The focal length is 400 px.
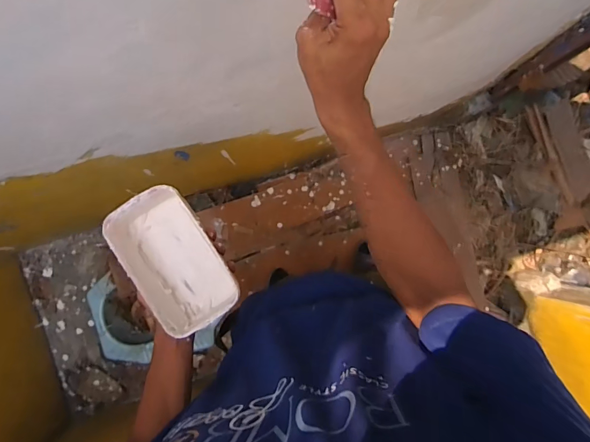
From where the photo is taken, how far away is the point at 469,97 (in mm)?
1313

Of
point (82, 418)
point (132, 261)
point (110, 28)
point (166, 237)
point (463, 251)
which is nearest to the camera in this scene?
point (110, 28)

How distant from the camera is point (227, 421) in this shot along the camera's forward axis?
0.343 m

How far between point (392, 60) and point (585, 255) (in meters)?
1.495

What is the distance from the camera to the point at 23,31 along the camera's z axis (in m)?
0.364

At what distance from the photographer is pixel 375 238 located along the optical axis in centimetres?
42.9

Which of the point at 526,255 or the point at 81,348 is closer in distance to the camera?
the point at 81,348

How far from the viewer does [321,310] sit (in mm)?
524

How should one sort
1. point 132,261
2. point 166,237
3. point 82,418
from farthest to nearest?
point 82,418, point 166,237, point 132,261

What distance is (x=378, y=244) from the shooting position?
42.8cm

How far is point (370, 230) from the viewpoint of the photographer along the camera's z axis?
16.90 inches

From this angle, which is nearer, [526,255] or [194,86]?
[194,86]

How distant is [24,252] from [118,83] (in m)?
1.123

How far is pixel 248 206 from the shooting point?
144.8 centimetres

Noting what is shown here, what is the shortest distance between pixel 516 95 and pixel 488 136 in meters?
0.199

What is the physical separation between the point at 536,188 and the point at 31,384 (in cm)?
201.4

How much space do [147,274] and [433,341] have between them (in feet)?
1.223

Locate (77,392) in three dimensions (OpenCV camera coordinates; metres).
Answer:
(-0.736, 0.581, 1.345)

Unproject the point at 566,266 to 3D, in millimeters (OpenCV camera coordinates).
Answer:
(1149, 194, 1686)

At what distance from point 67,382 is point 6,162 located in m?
1.000

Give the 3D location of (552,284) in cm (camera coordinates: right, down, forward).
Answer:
(88.8, 21.7, 137.1)

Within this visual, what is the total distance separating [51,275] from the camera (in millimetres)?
1381

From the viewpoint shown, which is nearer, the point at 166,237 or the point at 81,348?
the point at 166,237
